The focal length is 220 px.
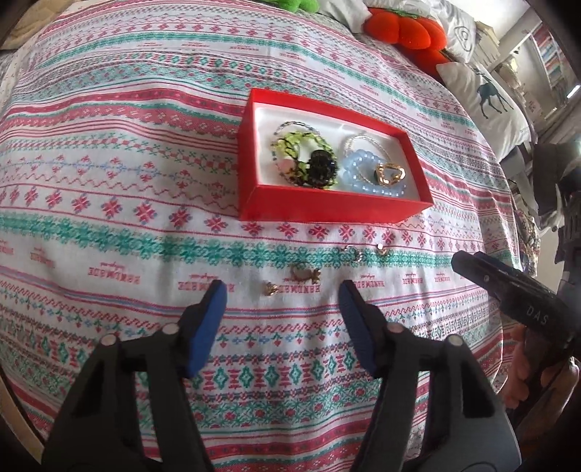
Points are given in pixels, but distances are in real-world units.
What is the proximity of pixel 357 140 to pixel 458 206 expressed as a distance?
10.33 inches

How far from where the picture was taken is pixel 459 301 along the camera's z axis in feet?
0.757

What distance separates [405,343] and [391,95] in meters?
0.414

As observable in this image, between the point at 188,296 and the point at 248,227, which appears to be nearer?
the point at 188,296

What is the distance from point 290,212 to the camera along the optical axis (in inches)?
6.60

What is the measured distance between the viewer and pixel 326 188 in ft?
0.532

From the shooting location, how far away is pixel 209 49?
0.713 feet

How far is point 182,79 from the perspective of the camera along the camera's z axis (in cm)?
17.8

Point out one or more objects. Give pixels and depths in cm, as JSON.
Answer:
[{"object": "red box", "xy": [326, 208], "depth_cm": 16.9}, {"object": "tiny gold earring", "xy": [270, 289], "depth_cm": 16.3}, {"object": "bedspread", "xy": [108, 181], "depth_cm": 13.0}]

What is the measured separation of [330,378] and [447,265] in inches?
8.99

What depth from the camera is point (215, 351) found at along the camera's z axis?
0.427 feet

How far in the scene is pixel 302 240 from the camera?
18.2cm

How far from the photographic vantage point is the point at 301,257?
17.8 centimetres

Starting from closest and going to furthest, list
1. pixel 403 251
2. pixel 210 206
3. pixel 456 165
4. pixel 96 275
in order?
pixel 96 275 → pixel 210 206 → pixel 403 251 → pixel 456 165

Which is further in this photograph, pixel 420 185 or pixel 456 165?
pixel 456 165

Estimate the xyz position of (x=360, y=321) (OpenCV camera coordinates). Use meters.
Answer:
(0.033, 0.039, 0.084)

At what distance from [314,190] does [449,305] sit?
0.254 metres

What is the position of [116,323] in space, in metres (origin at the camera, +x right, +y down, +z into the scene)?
(-0.110, 0.063, 0.109)
